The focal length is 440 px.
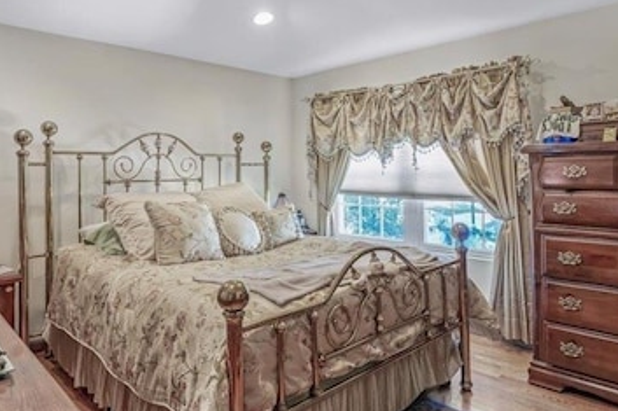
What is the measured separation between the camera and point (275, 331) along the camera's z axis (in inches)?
69.1

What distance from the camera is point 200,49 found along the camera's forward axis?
151 inches

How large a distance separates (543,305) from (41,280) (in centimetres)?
344

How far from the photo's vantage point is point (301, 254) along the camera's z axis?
2949 mm

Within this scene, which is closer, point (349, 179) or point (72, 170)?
point (72, 170)

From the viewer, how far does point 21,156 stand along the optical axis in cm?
293

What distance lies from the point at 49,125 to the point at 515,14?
131 inches

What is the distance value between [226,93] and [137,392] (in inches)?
118

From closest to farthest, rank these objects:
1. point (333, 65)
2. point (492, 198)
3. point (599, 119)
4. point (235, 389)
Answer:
point (235, 389), point (599, 119), point (492, 198), point (333, 65)

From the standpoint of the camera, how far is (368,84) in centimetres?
423

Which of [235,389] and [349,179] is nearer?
[235,389]

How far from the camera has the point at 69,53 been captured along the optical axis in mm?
3342

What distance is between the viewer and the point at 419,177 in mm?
4021

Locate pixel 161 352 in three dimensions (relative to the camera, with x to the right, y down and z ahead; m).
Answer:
(-0.64, 0.63, 1.98)

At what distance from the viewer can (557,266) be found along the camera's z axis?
2694mm

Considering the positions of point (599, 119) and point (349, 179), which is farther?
point (349, 179)

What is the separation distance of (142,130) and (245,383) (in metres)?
2.74

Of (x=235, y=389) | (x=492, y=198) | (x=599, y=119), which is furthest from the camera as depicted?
(x=492, y=198)

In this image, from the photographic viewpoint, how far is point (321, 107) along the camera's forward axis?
4511 millimetres

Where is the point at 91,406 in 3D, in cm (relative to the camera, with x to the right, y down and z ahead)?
(-126, 115, 265)

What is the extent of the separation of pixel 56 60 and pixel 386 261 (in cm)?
285

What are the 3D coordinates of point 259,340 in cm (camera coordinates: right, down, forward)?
(-19, 50, 173)

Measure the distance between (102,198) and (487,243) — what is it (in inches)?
118
